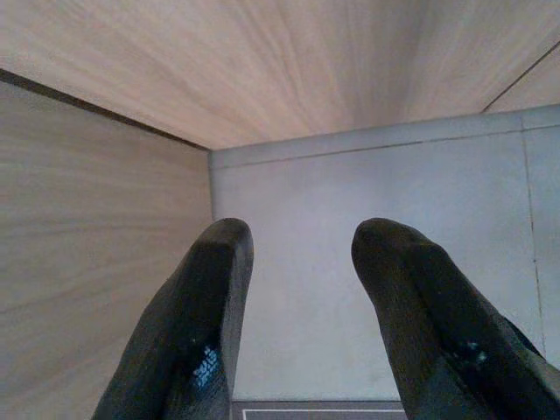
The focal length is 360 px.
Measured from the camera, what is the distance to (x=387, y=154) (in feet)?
2.141

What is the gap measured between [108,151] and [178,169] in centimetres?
16.5

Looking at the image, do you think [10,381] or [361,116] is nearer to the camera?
[10,381]

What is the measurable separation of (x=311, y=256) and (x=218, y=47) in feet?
1.546

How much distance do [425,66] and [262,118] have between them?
0.231 meters

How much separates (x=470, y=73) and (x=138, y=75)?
0.357 meters

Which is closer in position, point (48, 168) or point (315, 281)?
point (48, 168)

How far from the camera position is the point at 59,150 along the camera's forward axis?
36.6cm

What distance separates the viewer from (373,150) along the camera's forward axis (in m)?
0.659

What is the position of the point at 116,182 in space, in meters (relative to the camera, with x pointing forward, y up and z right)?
(0.448, 0.033, -0.212)

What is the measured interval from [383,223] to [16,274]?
0.353 m

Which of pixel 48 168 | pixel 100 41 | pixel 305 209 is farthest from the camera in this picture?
pixel 305 209

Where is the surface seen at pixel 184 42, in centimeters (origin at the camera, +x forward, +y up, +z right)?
(27.8, 13.0, -7.8)

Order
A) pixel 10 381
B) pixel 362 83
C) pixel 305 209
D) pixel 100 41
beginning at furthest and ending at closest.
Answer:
1. pixel 305 209
2. pixel 362 83
3. pixel 10 381
4. pixel 100 41

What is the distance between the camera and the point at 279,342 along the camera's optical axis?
28.22 inches

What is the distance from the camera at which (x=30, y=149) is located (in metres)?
0.335

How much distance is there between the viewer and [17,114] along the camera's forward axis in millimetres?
324

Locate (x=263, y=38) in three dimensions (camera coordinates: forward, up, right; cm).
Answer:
(28.1, 13.5, -1.6)

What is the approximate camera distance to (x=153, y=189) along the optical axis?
523 millimetres

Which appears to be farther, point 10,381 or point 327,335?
point 327,335

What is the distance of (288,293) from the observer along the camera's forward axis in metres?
0.706

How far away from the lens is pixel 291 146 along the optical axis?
2.280 feet

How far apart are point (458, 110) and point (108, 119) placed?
0.508 metres
